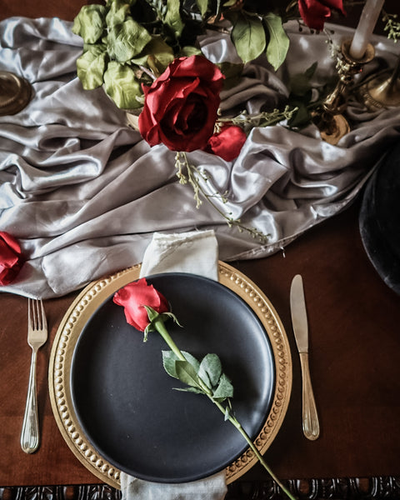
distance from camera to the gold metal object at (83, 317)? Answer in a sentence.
Its depth is about 39.2 inches.
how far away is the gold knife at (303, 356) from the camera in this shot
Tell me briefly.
39.0 inches.
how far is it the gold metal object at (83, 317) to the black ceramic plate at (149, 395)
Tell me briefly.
About 5.6 inches.
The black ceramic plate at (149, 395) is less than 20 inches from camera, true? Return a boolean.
False
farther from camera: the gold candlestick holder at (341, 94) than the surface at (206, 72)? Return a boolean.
True
